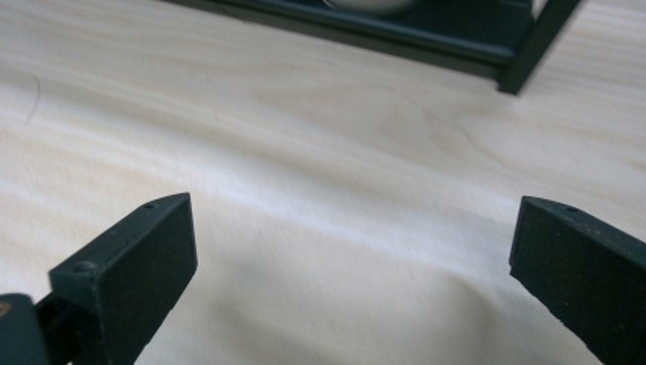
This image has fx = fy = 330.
For this image, is the camera closer to the surface at (351, 96) or not, when compared with the surface at (466, 193)?
(1) No
(2) Yes
1

If I'm looking through this camera, how far away is the surface at (489, 209)?
(1) 5.9 cm
(2) 12.1 cm
2

I'd like the distance from the camera to the surface at (505, 93).
(1) 15.2 cm
(2) 3.9 cm
(3) 1.9 cm
(4) 7.7 cm
1

How far from the camera would you say the surface at (43, 178) is?
(1) 12.8 cm
(2) 8.0 cm
1

Give the depth of the surface at (267, 234) relative to the camera.
(1) 11.5 cm
(2) 3.7 cm
(3) 6.5 cm
1

Depth reading at the surface at (69, 46)?
(1) 7.8 cm
(2) 17.0 cm
2

